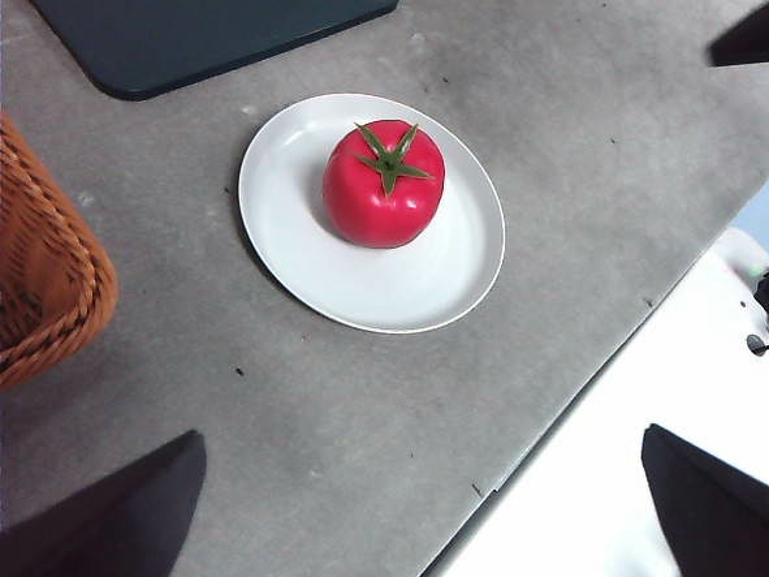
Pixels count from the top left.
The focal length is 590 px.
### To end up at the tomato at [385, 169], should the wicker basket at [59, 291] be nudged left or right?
right

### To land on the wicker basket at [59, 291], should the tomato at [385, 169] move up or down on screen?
down

